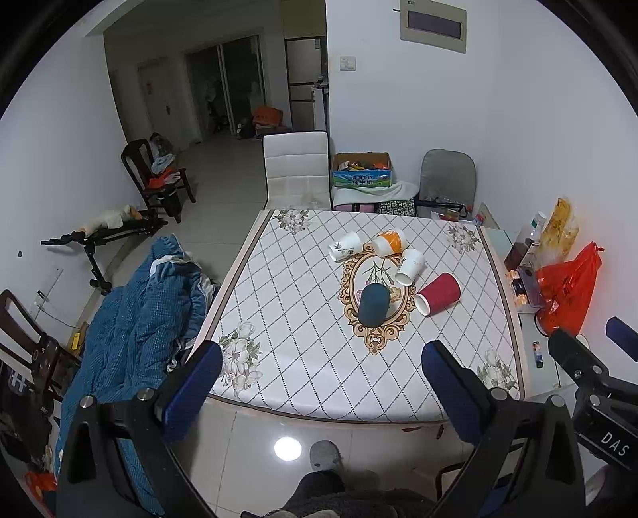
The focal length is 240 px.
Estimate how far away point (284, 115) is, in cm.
349.9
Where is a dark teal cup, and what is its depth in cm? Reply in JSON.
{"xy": [374, 305], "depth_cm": 51.5}
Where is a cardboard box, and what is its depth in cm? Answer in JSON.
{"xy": [362, 169], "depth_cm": 128.0}
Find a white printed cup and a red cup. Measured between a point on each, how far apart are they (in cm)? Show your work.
White printed cup: pixel (345, 246), depth: about 69.8 cm
Red cup: pixel (439, 294), depth: about 55.6 cm
Difference across the image: about 25.7 cm
Depth difference = 69.8 - 55.6 = 14.2 cm
Total distance = sqrt(difference across the image^2 + depth difference^2) = sqrt(25.7^2 + 14.2^2) = 29.4 cm
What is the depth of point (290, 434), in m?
0.99
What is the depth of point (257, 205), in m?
2.29
